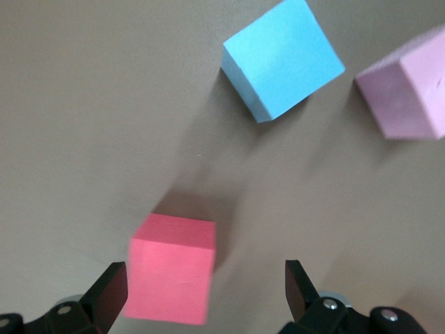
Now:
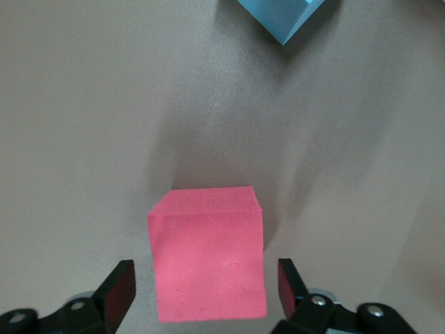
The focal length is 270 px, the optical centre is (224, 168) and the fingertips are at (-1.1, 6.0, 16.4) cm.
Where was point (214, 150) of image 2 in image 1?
[190, 189]
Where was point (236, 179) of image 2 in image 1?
[203, 214]
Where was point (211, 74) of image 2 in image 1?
[199, 132]
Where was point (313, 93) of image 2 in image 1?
[273, 162]
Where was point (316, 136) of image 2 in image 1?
[269, 193]
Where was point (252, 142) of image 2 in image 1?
[221, 188]
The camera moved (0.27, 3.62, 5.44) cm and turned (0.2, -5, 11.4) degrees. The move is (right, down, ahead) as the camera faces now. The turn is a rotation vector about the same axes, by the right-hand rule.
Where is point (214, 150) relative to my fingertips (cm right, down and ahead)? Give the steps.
In image 1: (190, 189)
Lens distortion: small
With the camera's turn undone = (190, 189) rotated by (-0.2, 5, -11.4) degrees = (218, 194)
Shift in y = 194 - 150 = 44 px
Pixels from centre = 194 - 168 = 26 px
Depth = (focal length × move down - pixels from centre × move ahead) / shift = (270 × 3.62 - 26 × 5.44) / 44 = (977.4 - 141.44) / 44 = 835.96 / 44 = 19.0 cm
Right of the camera = (x - centre x) × depth / focal length = (214 - 224) × 19.0 / 270 = -0.7 cm
Down from the camera = (y - centre y) × depth / focal length = (150 - 168) × 19.0 / 270 = -1.3 cm
Offset = (right, down, depth) - fingertips = (-0.7, -1.3, 19.0) - (-1.1, 6.0, 16.4) = (0.4, -7.3, 2.6) cm
Is that point where the fingertips would close? no
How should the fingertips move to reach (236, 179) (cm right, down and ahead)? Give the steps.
In image 1: (203, 214)
Lens distortion: small
With the camera's turn undone = (203, 214) rotated by (-0.2, 5, -11.4) degrees = (236, 216)
Shift in y = 216 - 179 = 37 px
Pixels from centre = 216 - 168 = 48 px
Depth = (focal length × move down - pixels from centre × move ahead) / shift = (270 × 3.62 - 48 × 5.44) / 37 = (977.4 - 261.12) / 37 = 716.28 / 37 = 19.4 cm
Right of the camera = (x - centre x) × depth / focal length = (236 - 224) × 19.4 / 270 = 0.9 cm
Down from the camera = (y - centre y) × depth / focal length = (179 - 168) × 19.4 / 270 = 0.8 cm
Offset = (right, down, depth) - fingertips = (0.9, 0.8, 19.4) - (-1.1, 6.0, 16.4) = (2.0, -5.2, 3.0) cm
Is that point where the fingertips would close? no
